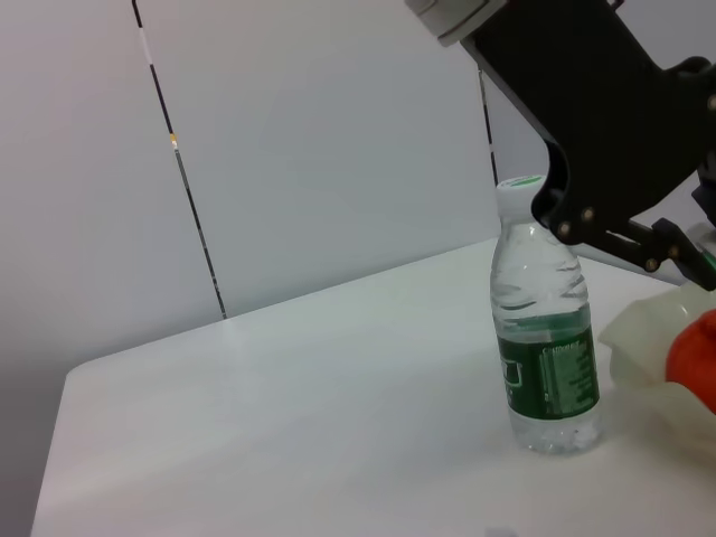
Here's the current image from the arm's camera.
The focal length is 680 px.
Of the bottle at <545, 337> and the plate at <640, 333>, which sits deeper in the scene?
plate

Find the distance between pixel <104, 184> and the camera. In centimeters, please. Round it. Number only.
79

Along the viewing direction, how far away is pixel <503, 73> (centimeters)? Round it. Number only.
26

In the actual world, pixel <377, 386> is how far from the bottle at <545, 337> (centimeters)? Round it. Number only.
21

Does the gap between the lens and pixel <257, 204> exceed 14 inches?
Yes

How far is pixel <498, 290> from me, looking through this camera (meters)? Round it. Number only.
0.42

